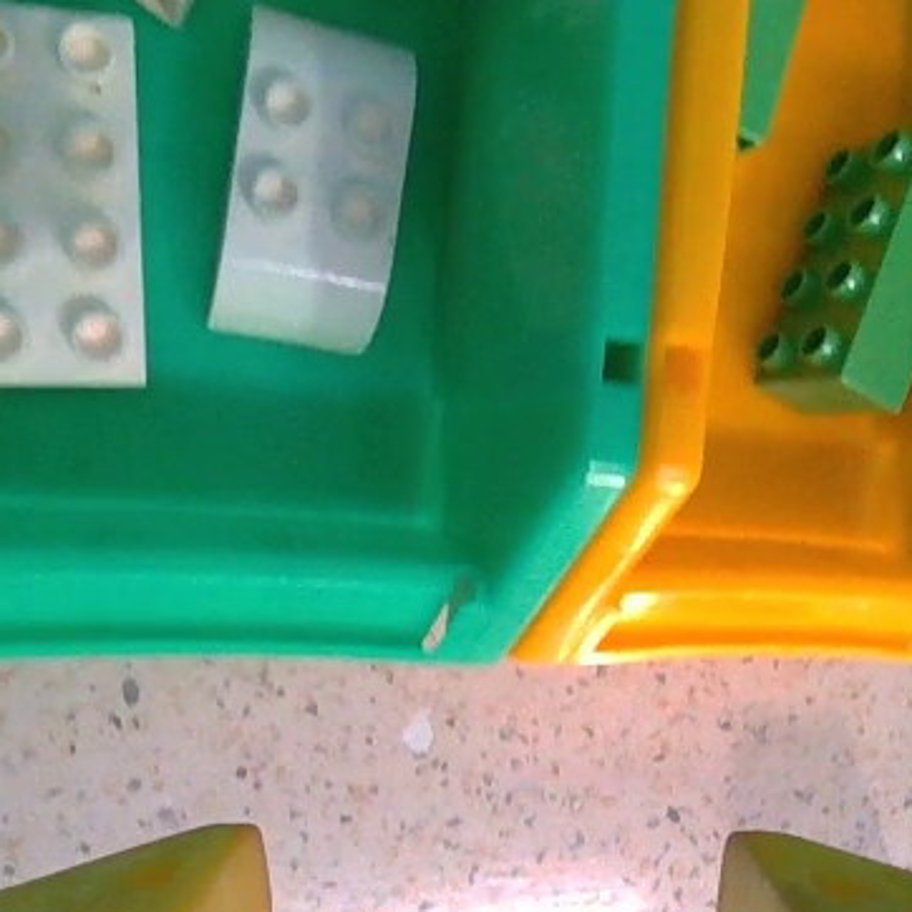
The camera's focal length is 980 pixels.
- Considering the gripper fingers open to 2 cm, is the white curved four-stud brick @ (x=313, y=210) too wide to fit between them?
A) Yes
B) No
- A) Yes
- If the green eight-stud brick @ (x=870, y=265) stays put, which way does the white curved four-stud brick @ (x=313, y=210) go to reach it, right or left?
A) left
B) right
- B) right
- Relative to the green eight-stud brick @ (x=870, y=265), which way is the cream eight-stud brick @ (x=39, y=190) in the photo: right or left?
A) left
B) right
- A) left
